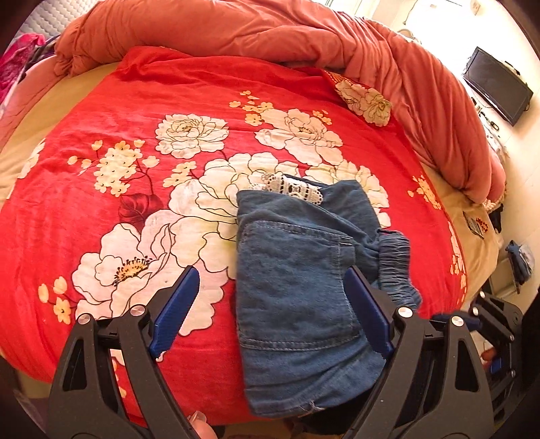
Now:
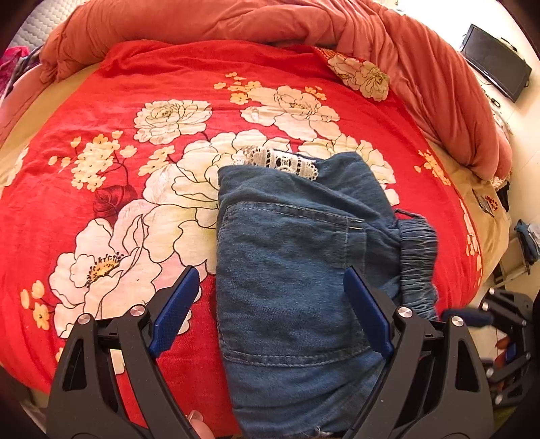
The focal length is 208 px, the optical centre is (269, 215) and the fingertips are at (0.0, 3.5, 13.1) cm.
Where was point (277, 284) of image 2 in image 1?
[285, 286]
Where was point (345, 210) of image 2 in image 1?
[339, 230]
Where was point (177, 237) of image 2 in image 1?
[201, 246]
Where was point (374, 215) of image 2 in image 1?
[361, 234]
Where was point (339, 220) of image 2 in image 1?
[332, 237]
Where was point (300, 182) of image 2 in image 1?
[307, 207]
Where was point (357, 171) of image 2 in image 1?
[356, 198]
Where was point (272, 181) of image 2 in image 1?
[283, 205]
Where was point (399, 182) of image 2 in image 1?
[391, 206]
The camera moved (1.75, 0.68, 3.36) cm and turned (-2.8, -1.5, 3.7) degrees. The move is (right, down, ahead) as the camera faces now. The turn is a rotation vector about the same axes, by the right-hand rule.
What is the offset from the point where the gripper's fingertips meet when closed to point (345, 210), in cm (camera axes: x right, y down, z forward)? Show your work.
Same point in image 1: (339, 230)
Lens distortion: small
Corrected for the turn = (339, 230) rotated by (2.8, 1.5, -3.7) degrees = (345, 215)
Disparity in y = 215 - 210 = 5 px, too small to triangulate
Depth ≈ 15.0 cm
Right of the camera ≈ 5.7 cm
Down from the camera ≈ -0.4 cm
From the fingertips = (right, down, depth) - fingertips = (5.7, -0.4, 15.0) - (0.0, 3.5, 13.1) = (5.7, -3.9, 1.9) cm
Is that point where the fingertips would close? no
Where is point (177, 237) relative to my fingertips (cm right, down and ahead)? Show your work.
Same point in image 1: (201, 246)
Lens distortion: too large to triangulate
Depth ≈ 15.4 cm
Right of the camera ≈ -7.3 cm
Down from the camera ≈ 1.8 cm
From the fingertips = (right, down, depth) - fingertips = (-7.3, 1.8, 15.4) - (0.0, 3.5, 13.1) = (-7.3, -1.7, 2.3) cm
Is that point where the fingertips would close? no
